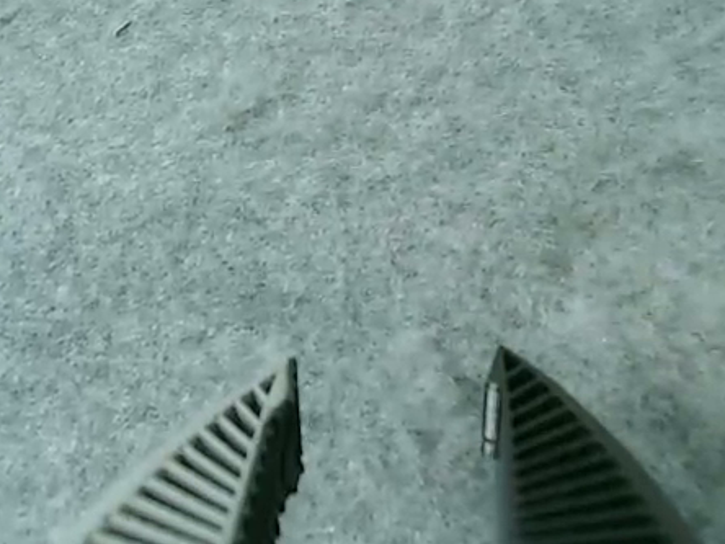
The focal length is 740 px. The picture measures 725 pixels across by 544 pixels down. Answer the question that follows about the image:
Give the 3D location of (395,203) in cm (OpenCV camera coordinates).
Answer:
(1.0, -2.0, 21.0)

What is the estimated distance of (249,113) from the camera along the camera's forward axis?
0.246m

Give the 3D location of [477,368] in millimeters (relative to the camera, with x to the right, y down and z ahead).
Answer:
(28, 23, 178)

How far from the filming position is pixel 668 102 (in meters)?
0.198

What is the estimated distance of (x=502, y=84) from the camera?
22.1cm

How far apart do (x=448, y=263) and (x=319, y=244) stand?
0.039 m

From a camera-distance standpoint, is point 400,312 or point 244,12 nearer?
point 400,312

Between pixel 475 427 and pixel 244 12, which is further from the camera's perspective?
pixel 244 12

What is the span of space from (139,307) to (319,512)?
0.276ft

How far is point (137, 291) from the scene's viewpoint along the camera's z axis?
0.220 metres

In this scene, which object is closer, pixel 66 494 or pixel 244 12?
pixel 66 494

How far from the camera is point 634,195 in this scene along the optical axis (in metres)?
0.187

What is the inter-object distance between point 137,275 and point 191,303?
23mm

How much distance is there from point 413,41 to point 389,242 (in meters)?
0.077

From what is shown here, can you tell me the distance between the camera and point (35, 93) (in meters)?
0.281

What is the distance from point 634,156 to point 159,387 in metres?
0.141

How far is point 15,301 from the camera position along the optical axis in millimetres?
231

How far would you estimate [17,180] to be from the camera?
0.260 meters

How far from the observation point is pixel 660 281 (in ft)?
0.570

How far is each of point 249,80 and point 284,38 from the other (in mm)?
21

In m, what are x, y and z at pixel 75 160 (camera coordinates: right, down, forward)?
(-0.098, -0.038, 0.256)
